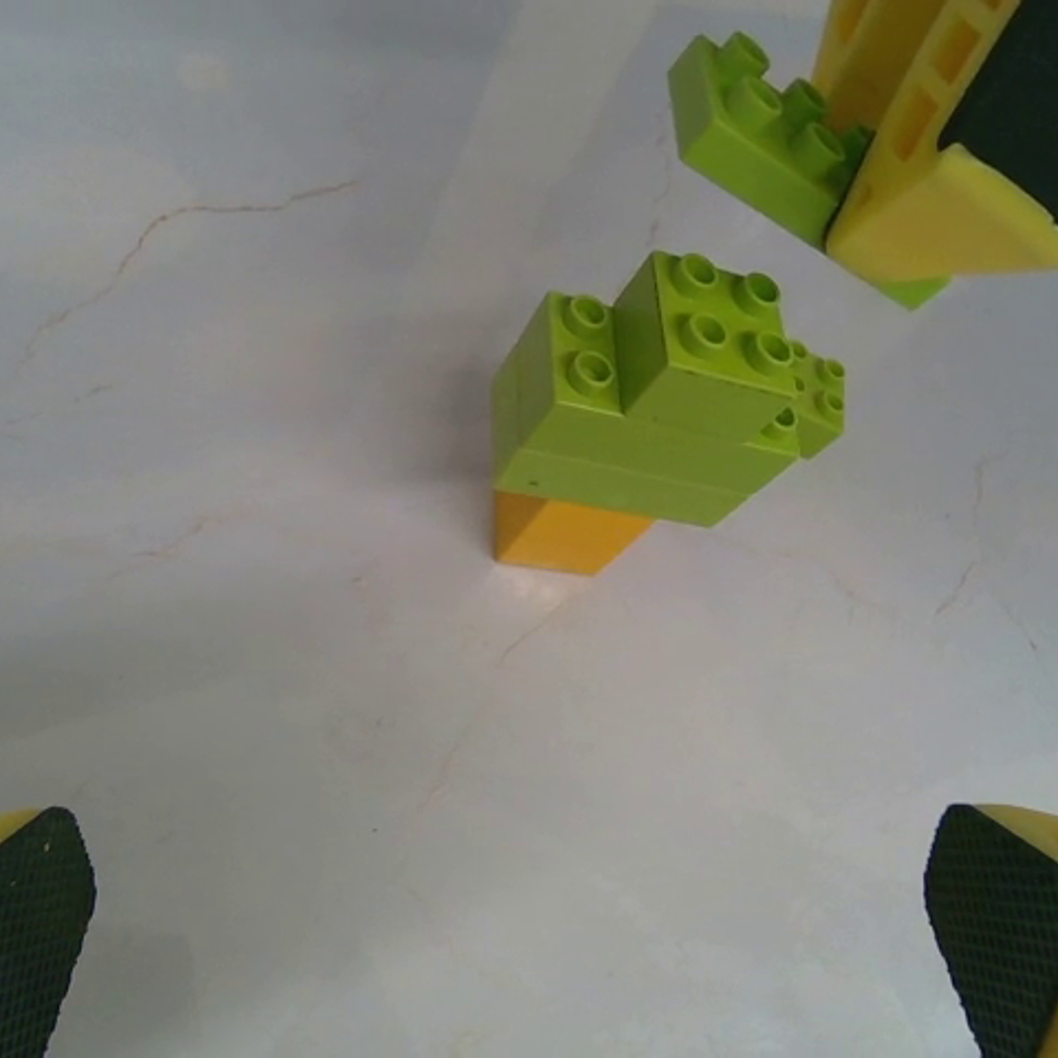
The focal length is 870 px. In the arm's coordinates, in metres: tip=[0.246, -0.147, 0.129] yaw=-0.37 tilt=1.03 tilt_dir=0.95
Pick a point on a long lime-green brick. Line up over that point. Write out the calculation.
Long lime-green brick: pixel (765, 133)
Going straight down, the gripper lands at: (310, 943)
Offset right in the image ≈ 0.045 m
Offset up in the image ≈ 0.122 m
Image right, in the arm's axes = (cos(yaw), sin(yaw)) = (cos(-0.37), sin(-0.37)) = (0.932, -0.362)
Image up, in the arm's axes = (-sin(yaw), cos(yaw)) = (0.362, 0.932)
Move = offset right · image right + offset up · image up = 0.045 · (0.932, -0.362) + 0.122 · (0.362, 0.932) = (0.086, 0.097) m
Target = tip + move = (0.246, -0.147) + (0.086, 0.097) = (0.332, -0.050) m
Length of the move = √(0.086² + 0.097²) = 0.130 m
Lined up before moving (within 0.02 m)? 0.130 ≥ 0.02, so no
